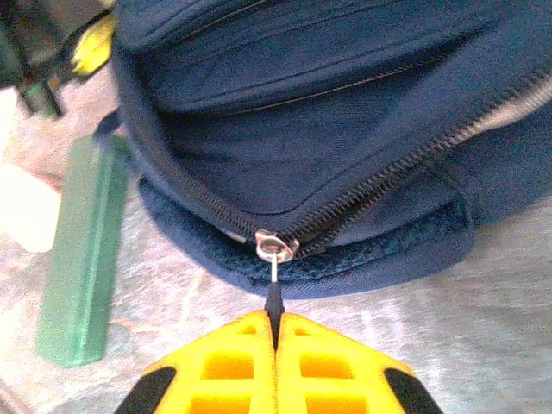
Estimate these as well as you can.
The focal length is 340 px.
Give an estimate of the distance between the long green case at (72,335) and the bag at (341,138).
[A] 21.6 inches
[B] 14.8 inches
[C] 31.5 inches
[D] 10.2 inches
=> D
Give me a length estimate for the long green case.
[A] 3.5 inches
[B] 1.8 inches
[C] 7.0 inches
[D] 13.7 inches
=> C
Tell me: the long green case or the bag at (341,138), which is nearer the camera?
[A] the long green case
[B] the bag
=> B
